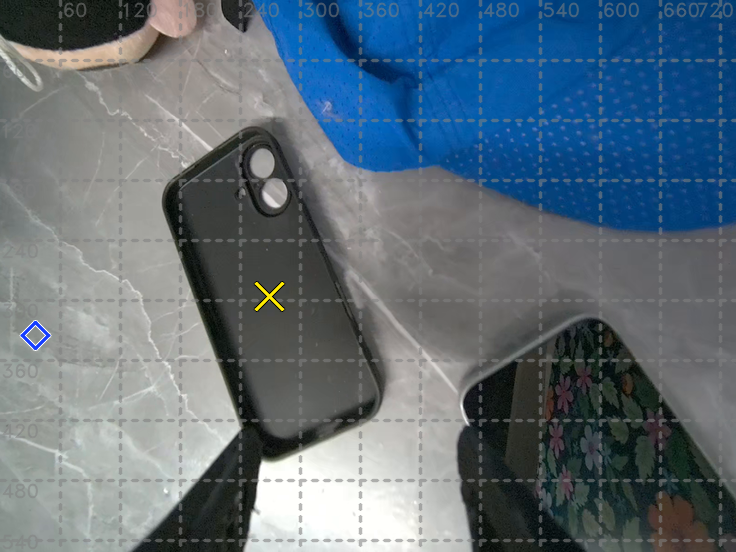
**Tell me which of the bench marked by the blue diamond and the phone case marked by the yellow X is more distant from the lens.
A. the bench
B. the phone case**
A

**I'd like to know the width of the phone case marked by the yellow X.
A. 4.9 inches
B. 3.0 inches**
B

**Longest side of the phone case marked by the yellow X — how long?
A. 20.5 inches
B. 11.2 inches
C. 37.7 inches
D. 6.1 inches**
D

